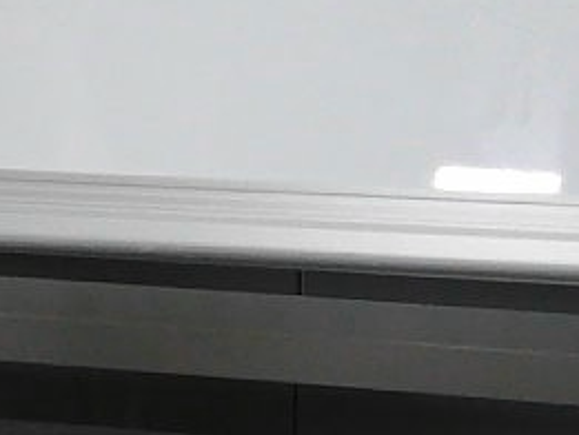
Distance between the point at (351, 371) and the point at (491, 302) please
In metres, please.
=> approx. 0.05 m
The point at (471, 365) nearer to the lens than the point at (489, 18)?
=> no
please estimate depth for the point at (557, 371)
In metres, please.
=> approx. 0.31 m
What distance is the point at (384, 362) from the camera at, in metres?
=> approx. 0.32 m
Along the viewing direction, how far away is the point at (491, 302), in metres?
=> approx. 0.30 m
What's the camera depth reading for the point at (351, 371), in metres?
=> approx. 0.32 m
The point at (384, 362) from the point at (557, 371), distance, in metres?
=> approx. 0.05 m
Say the depth of the point at (378, 38). In metres, please.
=> approx. 0.27 m
